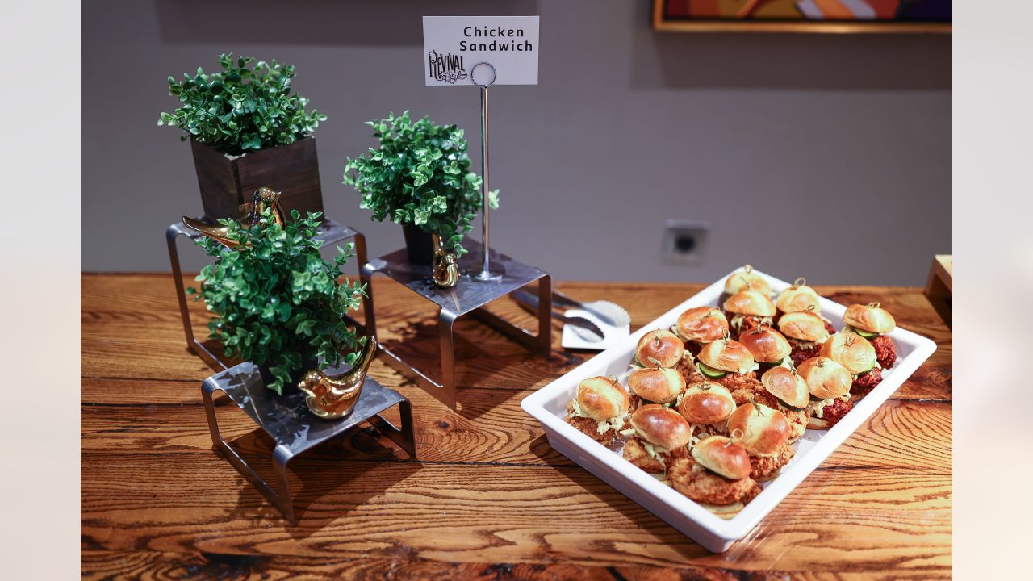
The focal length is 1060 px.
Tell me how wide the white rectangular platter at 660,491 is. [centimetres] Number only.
30
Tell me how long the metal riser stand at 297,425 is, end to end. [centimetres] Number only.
25
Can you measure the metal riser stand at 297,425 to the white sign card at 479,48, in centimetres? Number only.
53
